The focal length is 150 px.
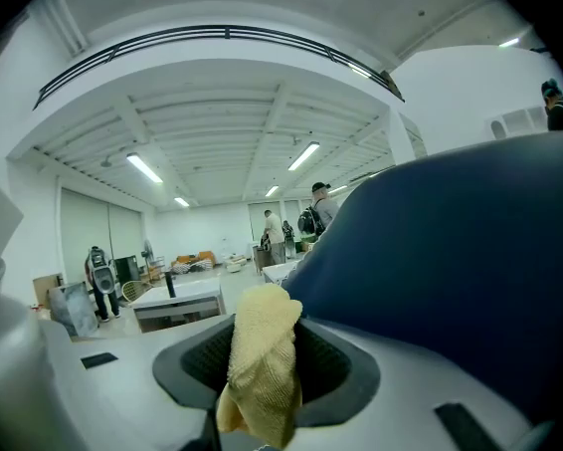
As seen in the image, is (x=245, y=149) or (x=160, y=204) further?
(x=160, y=204)

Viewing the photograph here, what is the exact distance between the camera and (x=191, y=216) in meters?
4.99

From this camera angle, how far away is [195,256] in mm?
5145

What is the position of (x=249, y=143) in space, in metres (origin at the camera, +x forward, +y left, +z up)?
(2.770, 0.614, 1.628)

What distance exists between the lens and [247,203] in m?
5.46

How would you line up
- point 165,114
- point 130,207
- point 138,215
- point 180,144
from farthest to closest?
point 138,215, point 130,207, point 180,144, point 165,114

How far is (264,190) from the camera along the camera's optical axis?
550.7 cm

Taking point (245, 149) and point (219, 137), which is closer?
point (219, 137)

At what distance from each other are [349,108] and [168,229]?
20.824ft

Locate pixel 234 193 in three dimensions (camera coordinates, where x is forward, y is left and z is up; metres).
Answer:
(4.960, 1.603, 1.110)

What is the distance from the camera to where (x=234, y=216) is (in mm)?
5369

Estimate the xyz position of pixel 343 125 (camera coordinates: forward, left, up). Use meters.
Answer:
(2.588, -1.220, 1.935)

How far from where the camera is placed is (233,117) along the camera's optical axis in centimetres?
198.0

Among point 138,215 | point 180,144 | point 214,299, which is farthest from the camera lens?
point 138,215

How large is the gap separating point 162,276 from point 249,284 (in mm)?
3665

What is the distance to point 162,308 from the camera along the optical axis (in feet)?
2.18

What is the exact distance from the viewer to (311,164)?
13.966ft

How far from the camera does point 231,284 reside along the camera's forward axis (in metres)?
3.47

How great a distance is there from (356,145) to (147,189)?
555.4 cm

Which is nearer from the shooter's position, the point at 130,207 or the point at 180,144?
the point at 180,144

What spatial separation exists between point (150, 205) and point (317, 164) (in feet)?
19.61

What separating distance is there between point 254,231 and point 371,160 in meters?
4.63

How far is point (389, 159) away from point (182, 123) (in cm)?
517.7
